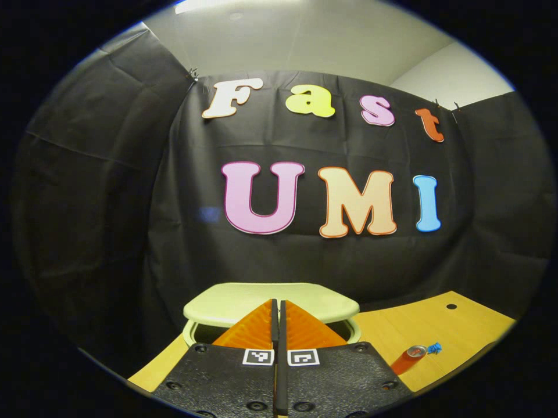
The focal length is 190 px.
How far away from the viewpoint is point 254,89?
0.691m

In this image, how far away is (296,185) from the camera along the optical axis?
647 mm

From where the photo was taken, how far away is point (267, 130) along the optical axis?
2.175ft

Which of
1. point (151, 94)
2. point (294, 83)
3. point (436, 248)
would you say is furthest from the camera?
point (294, 83)

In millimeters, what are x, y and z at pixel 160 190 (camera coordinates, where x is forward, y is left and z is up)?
(652, 498, 91)

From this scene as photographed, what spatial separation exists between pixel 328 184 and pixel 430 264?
66.2 centimetres

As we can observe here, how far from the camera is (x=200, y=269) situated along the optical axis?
26.11 inches

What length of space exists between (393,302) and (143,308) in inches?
44.79

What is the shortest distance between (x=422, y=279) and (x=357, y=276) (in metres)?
0.377

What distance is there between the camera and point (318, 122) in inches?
26.94

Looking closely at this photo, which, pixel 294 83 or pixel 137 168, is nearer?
pixel 137 168

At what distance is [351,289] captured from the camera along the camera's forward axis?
25.35 inches

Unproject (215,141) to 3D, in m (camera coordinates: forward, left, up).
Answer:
(0.669, 0.259, 0.312)

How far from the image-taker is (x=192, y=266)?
668mm

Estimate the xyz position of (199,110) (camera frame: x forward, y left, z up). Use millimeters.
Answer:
(680, 369, 518)

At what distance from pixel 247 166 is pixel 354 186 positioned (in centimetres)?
41.6

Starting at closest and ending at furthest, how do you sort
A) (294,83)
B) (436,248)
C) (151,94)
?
(151,94), (436,248), (294,83)

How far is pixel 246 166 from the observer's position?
655 millimetres

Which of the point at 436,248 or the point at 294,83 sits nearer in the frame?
the point at 436,248

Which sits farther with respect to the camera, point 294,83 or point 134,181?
point 294,83

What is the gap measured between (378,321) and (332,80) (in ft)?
4.018

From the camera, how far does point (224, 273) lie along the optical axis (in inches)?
25.63

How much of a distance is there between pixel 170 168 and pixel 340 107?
0.815m
